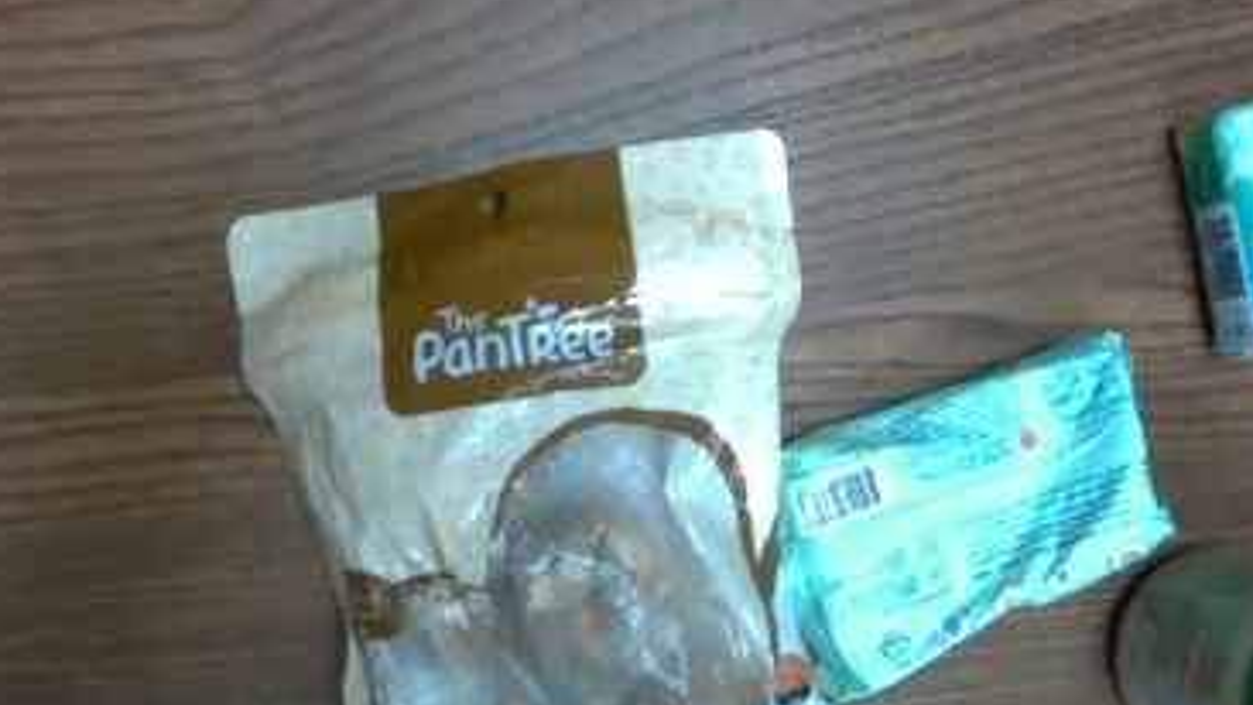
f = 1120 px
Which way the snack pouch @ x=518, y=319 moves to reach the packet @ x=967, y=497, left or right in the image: right.
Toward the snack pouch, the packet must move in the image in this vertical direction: up.
